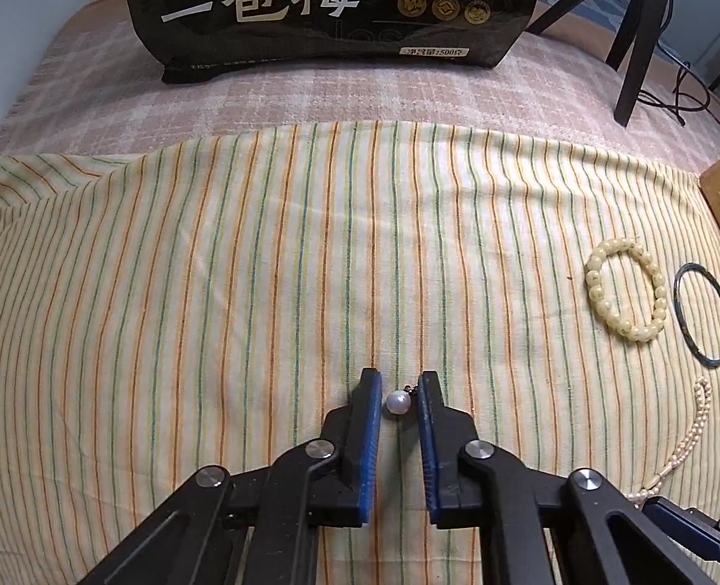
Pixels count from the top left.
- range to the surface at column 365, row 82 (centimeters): 17.9
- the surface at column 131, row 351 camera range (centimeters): 11.6
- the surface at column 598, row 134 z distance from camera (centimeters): 18.5
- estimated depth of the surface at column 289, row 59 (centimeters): 17.9
